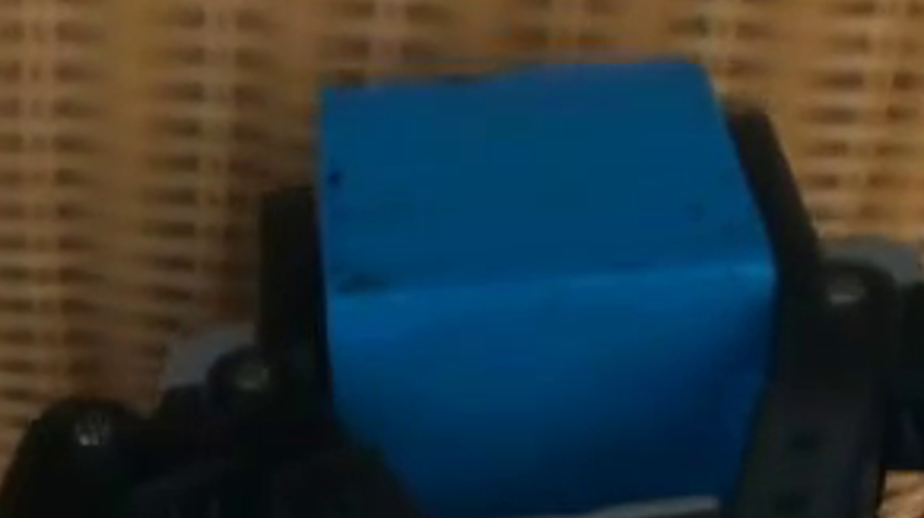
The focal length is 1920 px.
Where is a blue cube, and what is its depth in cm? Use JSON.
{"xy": [538, 281], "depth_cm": 18.0}
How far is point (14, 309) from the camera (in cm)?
30.6
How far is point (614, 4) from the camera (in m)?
0.29
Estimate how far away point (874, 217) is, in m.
0.31
